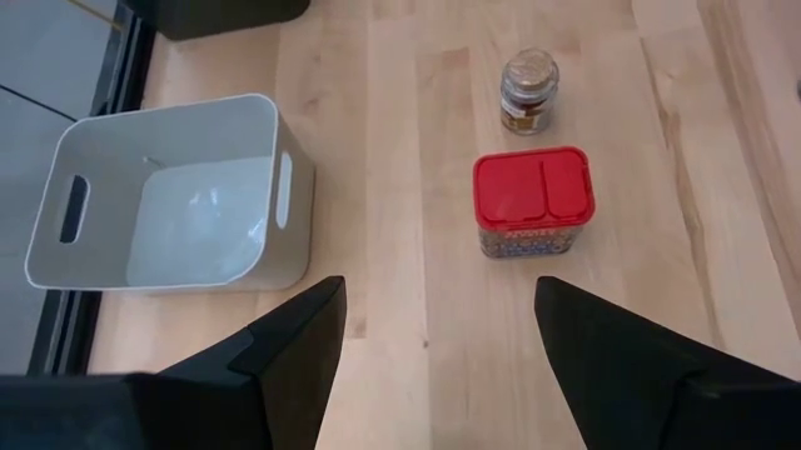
<question>red box visible? (yes/no)</question>
<answer>Yes.</answer>
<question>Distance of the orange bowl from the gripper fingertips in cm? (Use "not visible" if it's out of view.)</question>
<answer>not visible</answer>
